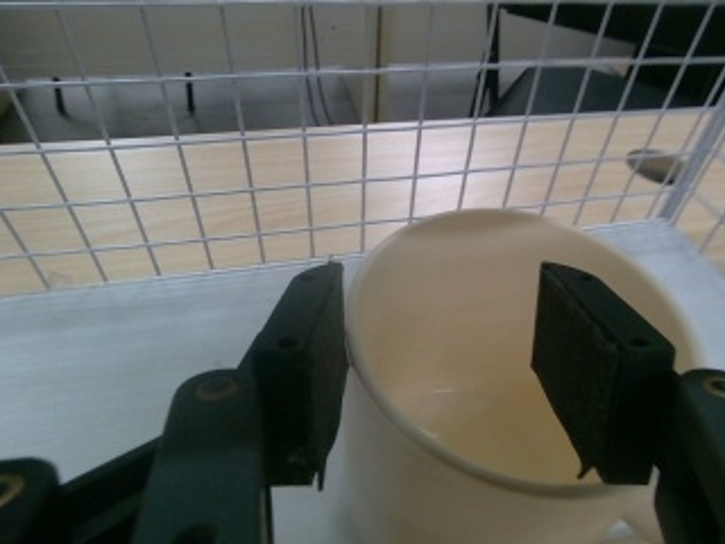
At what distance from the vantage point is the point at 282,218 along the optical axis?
29.5cm

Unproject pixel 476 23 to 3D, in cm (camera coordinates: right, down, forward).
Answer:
(38.7, -83.7, 162.9)

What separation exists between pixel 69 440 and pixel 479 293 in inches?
6.26

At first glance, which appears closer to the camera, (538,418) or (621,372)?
(621,372)

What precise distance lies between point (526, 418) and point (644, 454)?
102 mm

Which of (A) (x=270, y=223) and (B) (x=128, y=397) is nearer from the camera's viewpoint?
(B) (x=128, y=397)

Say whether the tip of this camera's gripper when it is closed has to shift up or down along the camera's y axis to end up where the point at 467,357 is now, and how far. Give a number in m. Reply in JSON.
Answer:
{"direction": "down", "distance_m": 0.023}

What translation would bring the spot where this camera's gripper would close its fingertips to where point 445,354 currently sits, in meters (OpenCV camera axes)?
(0.012, 0.022, 0.059)

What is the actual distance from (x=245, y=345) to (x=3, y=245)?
0.159 metres

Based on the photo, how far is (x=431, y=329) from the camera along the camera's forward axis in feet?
0.541

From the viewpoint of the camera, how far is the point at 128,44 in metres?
1.558

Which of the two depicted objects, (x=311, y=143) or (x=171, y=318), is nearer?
(x=171, y=318)

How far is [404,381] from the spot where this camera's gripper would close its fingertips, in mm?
66

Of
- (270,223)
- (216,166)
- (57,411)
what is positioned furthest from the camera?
(216,166)

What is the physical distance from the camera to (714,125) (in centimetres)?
24.6

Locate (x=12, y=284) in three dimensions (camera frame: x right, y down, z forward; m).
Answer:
(-0.170, 0.006, 0.250)

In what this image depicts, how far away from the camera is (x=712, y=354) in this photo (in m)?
0.214

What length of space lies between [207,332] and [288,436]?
0.159 m

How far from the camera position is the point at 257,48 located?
5.273ft

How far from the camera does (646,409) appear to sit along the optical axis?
7.0 centimetres

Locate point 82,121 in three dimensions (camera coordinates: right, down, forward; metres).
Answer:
(-0.791, -0.428, 1.442)

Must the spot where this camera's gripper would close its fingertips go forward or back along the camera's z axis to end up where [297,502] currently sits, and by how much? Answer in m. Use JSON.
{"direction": "forward", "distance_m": 0.059}

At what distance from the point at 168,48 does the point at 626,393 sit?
5.823 ft

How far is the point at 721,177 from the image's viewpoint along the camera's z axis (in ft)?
1.122

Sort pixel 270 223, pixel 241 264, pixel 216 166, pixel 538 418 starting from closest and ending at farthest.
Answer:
pixel 538 418
pixel 241 264
pixel 270 223
pixel 216 166

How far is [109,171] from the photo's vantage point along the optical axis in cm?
32.8

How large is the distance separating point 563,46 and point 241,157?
58.52 inches
